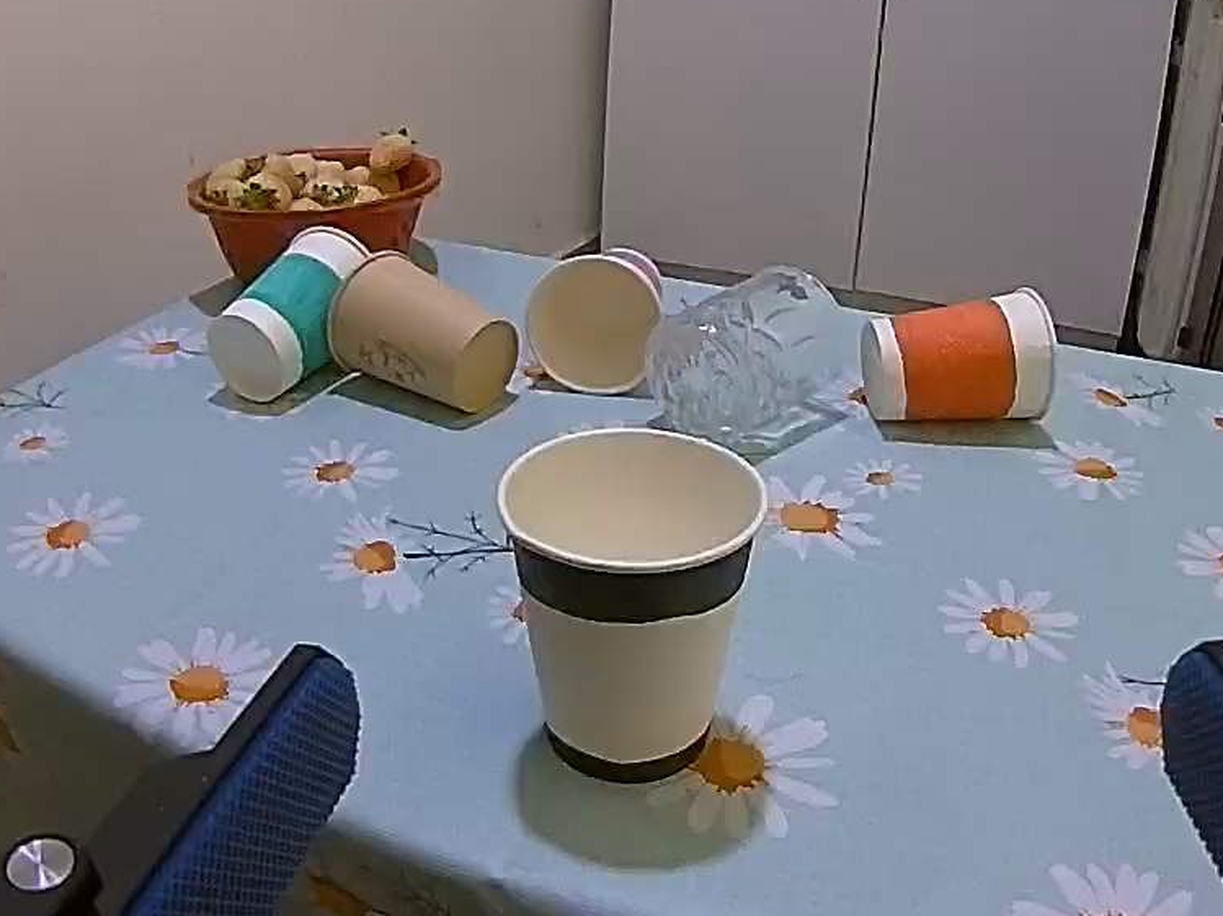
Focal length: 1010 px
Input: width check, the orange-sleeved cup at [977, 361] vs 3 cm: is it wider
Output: yes
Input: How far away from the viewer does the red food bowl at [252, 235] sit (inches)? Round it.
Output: 23 in
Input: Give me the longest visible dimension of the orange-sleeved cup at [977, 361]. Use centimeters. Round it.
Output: 10 cm
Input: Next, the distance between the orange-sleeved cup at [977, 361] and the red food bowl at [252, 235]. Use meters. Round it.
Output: 0.46 m
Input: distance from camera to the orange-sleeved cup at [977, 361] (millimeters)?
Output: 507 mm
